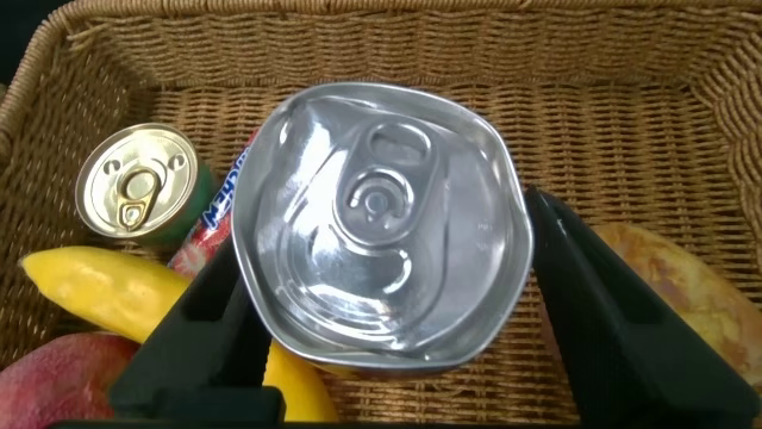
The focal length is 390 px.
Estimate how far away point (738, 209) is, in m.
0.212
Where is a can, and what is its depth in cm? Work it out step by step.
Location: (147, 186)
Edge pixels: (110, 236), (180, 132)
Span in pixels = √((180 − 110)² + (236 − 132)²) = 125 px
Physical span ≈ 6.4 cm
Distance from the camera = focal length × physical span / span in pixels = 390 × 6.4 / 125 = 20.0 cm
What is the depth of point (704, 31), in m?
0.210
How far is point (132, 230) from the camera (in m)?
0.195
